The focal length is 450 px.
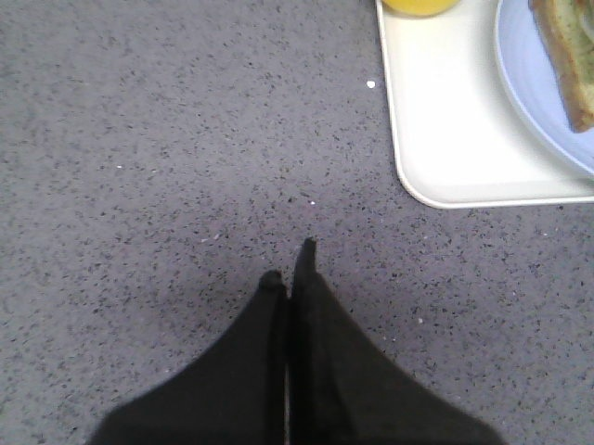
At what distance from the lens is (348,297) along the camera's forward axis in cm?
30.0

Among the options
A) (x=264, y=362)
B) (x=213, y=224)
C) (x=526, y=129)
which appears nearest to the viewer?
(x=264, y=362)

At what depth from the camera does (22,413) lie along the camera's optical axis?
10.88 inches

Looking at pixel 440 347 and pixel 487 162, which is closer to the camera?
pixel 440 347

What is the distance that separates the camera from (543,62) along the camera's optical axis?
0.35 metres

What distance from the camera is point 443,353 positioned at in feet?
0.95

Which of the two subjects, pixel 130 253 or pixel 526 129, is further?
pixel 526 129

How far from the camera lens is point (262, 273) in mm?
304

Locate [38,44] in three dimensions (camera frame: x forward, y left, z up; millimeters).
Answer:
(354, 200, 122)

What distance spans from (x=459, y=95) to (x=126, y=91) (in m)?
0.25

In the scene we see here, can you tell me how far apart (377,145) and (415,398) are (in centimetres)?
28.0

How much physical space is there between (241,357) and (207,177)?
25.8cm

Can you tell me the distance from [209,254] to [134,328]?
6.5cm

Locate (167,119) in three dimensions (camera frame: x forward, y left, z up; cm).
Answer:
(33.7, 9.6, 6.1)

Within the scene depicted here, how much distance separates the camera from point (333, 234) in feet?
1.02

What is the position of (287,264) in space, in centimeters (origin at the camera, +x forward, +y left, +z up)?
(30.6, 0.7, -4.2)

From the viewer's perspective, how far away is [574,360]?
0.951 feet

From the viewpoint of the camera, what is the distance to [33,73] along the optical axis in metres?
0.35

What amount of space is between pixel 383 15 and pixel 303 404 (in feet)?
1.11

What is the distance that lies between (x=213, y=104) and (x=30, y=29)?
0.16 meters

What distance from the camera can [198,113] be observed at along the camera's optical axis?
0.34 meters

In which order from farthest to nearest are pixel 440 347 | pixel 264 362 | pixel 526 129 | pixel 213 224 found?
pixel 526 129, pixel 213 224, pixel 440 347, pixel 264 362
